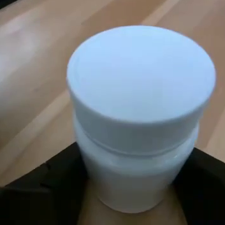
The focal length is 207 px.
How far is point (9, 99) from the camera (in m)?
0.143
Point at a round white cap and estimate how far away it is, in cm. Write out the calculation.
Pixel: (138, 110)
Opposite edges: (69, 90), (212, 90)
Apparent size = 212 − 69 = 143 px
True size ≈ 3.4 cm
Depth = focal length × true size ÷ apparent size = 207 × 3.4 ÷ 143 = 4.9 cm
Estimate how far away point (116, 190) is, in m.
0.073
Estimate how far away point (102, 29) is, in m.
0.192
